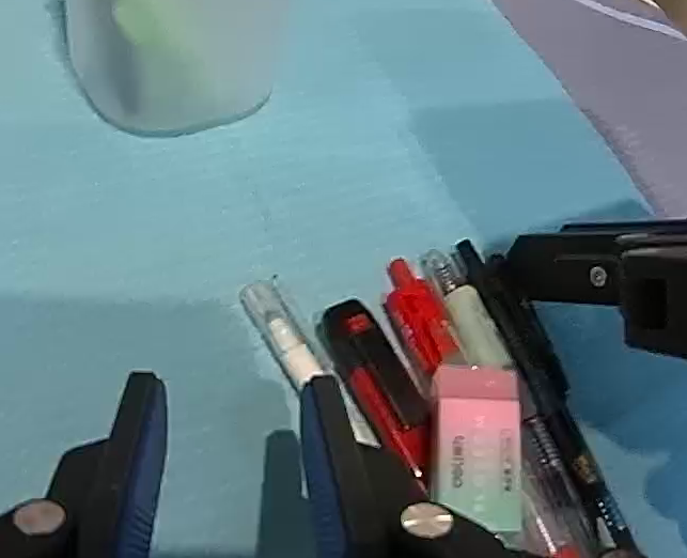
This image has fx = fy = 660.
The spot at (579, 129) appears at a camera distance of 253 millimetres.
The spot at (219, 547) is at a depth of 132 millimetres.
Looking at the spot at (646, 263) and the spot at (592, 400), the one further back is the spot at (592, 400).
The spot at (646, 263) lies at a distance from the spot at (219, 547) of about 102 millimetres.
